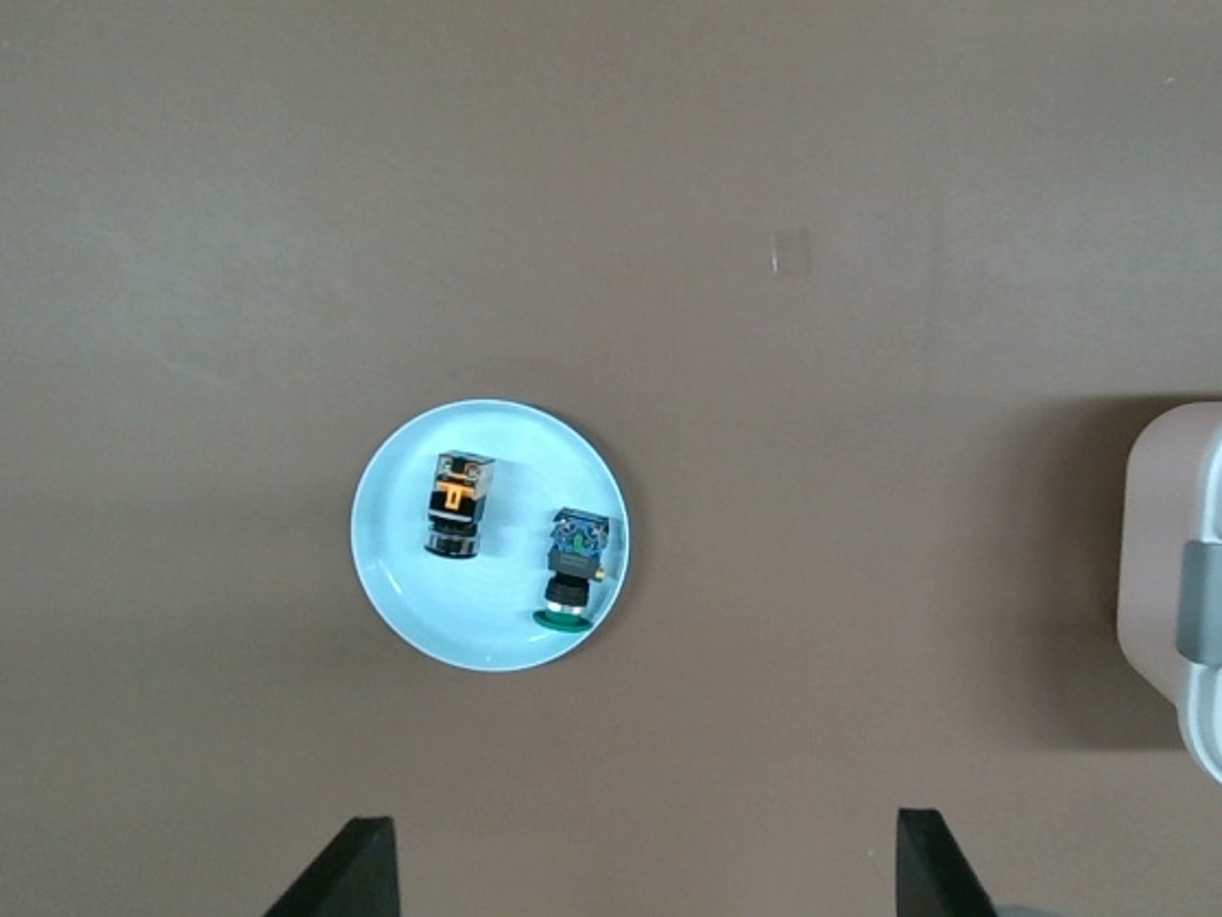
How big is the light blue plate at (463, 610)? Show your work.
True span ~ 18.3 cm
Edges: (352, 536), (627, 536)
Span in the image = 627 - 352 = 275 px
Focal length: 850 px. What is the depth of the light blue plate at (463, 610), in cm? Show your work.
Distance = focal length * true span / span in the image = 850 * 18.3 / 275 = 56.6 cm
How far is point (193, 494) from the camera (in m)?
0.57
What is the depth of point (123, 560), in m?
0.58
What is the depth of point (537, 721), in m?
0.60
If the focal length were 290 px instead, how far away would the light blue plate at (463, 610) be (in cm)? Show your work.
Distance = focal length * true span / span in the image = 290 * 18.3 / 275 = 19.3 cm
